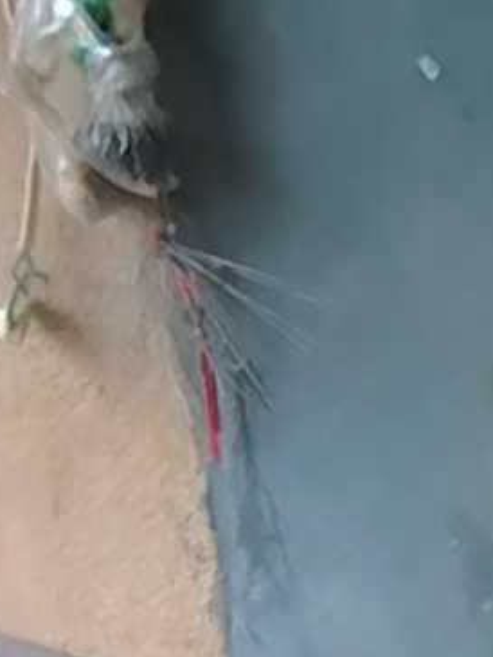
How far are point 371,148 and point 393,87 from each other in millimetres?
37

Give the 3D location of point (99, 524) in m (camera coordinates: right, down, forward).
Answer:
(-0.115, 0.153, 0.872)

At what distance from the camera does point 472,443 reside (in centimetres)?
67.3

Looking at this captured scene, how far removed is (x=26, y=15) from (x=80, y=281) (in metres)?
0.23

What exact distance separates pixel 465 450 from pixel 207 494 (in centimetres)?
20.1

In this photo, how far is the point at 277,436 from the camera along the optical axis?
732 millimetres

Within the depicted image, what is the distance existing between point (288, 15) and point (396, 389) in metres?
0.23

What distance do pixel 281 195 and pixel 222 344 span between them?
107 millimetres

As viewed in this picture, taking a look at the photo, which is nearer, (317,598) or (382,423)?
(382,423)

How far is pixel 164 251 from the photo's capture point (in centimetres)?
66.8

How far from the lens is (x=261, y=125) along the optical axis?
0.63 metres

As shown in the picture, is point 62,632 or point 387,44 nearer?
point 387,44

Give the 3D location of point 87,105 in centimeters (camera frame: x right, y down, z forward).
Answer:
(-8.5, -11.9, 58.3)

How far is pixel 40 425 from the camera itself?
2.772 ft

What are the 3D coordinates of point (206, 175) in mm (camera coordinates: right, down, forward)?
(-24, -90, 649)

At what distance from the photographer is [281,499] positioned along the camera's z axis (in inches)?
29.90

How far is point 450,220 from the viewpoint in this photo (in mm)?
604

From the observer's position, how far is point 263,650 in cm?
85.5

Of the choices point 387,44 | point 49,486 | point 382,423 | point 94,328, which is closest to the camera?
point 387,44

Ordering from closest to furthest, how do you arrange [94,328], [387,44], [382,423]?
[387,44] < [382,423] < [94,328]

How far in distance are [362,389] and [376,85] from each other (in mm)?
194

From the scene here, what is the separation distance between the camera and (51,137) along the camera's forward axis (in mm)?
609
